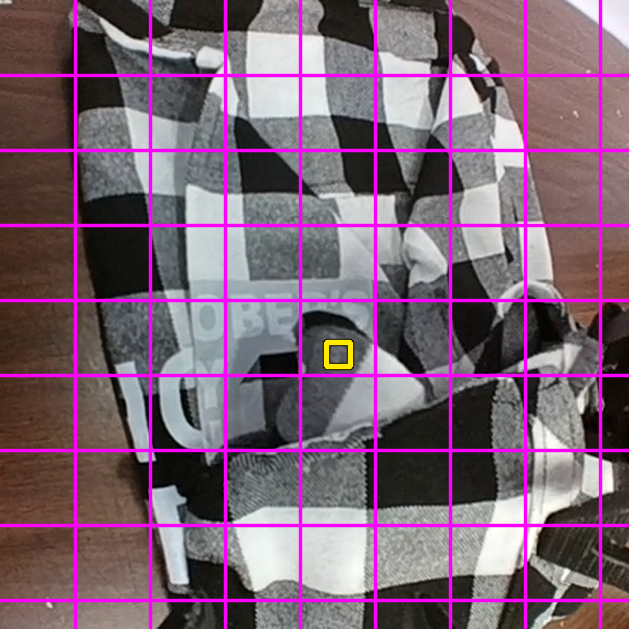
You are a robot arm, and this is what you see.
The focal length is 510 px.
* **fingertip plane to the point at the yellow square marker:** 3.4 in.
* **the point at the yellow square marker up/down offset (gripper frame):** Up: 0.8 in.
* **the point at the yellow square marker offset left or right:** Right: 0.4 in.
